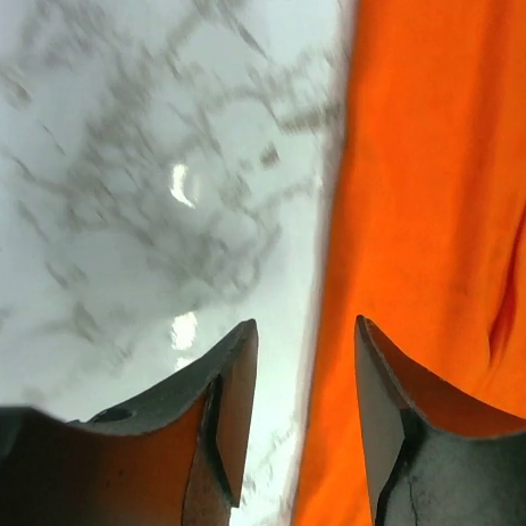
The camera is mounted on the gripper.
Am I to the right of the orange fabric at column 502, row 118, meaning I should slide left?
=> nope
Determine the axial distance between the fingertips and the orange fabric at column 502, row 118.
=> 9.9 cm
